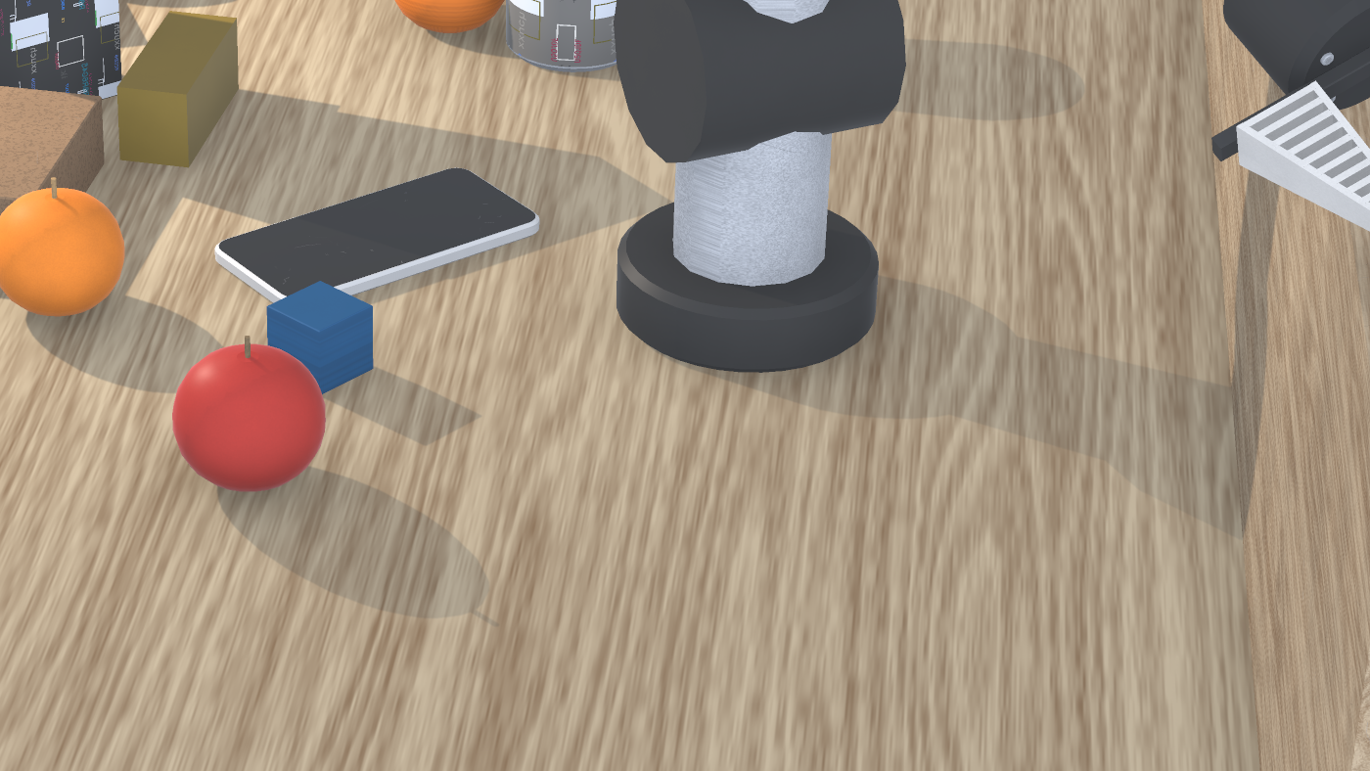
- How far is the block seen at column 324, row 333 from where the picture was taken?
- around 183cm
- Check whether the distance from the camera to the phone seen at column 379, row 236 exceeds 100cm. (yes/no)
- yes
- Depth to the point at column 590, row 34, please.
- around 214cm
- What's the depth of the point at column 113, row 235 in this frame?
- around 188cm
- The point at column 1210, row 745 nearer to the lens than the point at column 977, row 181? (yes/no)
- yes
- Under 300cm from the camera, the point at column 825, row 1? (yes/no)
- yes
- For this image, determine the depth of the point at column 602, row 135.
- around 209cm
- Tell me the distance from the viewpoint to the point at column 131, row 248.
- around 196cm
